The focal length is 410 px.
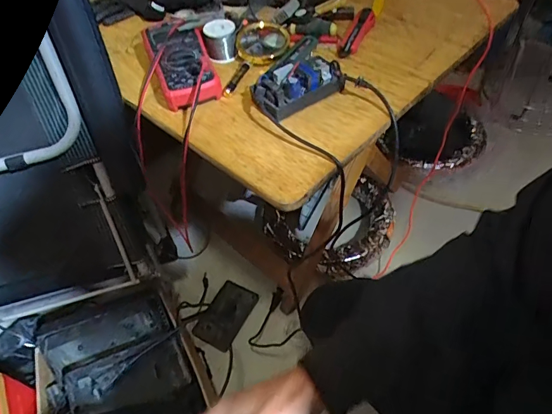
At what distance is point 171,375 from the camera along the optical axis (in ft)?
2.470

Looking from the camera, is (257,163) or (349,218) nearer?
(257,163)

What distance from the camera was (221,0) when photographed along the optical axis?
29.74 inches

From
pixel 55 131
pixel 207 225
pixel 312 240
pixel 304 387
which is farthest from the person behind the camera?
pixel 207 225

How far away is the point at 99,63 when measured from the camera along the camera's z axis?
0.576m

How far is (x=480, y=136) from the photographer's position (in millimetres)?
1252

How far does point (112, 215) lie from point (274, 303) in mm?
438

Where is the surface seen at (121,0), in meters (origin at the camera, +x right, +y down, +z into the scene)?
(-0.295, -0.394, 0.791)

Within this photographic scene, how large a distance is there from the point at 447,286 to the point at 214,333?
0.706m

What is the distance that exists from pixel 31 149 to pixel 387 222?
79.9 cm

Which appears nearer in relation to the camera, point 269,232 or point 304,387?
point 304,387

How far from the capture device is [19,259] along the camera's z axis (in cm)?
74.5

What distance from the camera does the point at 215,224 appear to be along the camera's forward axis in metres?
1.030

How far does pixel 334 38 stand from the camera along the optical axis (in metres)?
0.677

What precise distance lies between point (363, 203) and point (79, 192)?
0.746 m

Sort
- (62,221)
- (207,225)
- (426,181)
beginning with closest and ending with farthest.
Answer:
(62,221) < (207,225) < (426,181)

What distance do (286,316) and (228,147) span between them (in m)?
0.543

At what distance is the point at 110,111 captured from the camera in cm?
61.9

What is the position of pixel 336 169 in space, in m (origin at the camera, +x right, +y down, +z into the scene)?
(0.078, -0.048, 0.533)

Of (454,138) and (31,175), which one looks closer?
(31,175)

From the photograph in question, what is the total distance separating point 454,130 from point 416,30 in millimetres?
588

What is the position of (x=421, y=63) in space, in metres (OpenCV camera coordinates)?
(0.226, -0.222, 0.643)

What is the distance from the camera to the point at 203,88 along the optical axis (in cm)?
61.7
